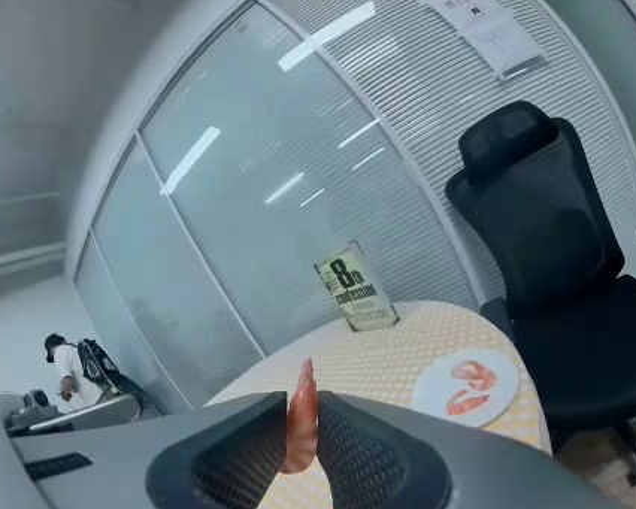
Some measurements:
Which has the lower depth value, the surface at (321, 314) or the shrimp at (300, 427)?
shrimp at (300, 427)

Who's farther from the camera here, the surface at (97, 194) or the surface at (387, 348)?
surface at (97, 194)

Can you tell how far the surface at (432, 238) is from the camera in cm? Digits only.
84.0

